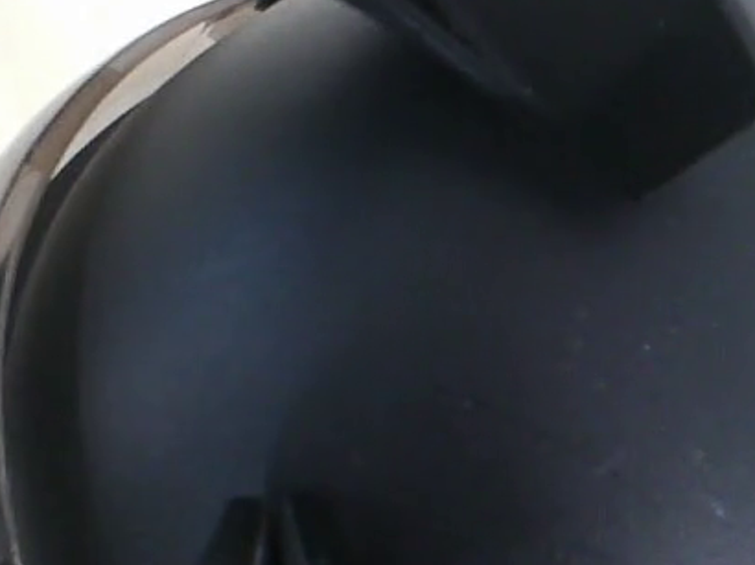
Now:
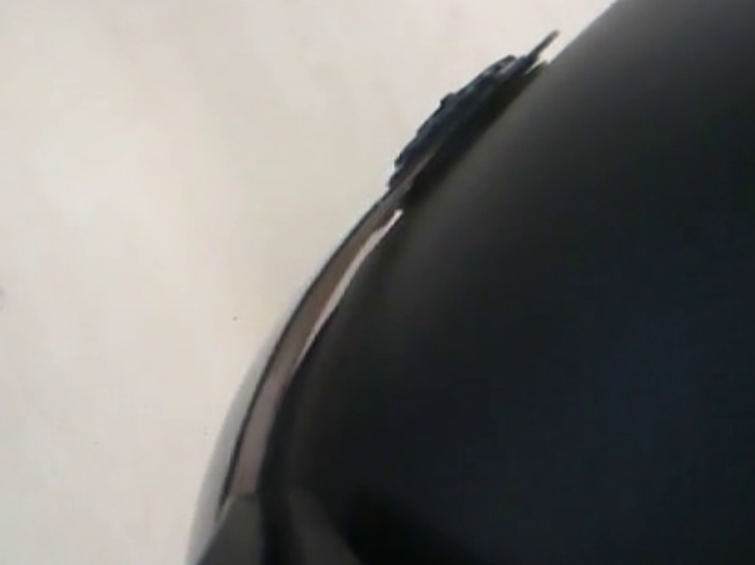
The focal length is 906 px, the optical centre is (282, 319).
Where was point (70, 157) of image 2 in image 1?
out of view
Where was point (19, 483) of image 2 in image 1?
out of view
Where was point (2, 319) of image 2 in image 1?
out of view
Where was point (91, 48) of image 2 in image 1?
out of view
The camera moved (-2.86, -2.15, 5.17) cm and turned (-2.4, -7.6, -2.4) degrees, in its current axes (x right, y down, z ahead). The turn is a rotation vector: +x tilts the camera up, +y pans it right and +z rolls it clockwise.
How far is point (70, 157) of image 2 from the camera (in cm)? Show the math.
Same point in image 1: out of view, so can't triangulate
Depth by eye ≈ 49.7 cm
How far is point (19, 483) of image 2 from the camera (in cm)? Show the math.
Same point in image 1: out of view, so can't triangulate
Depth by eye ≈ 44.0 cm
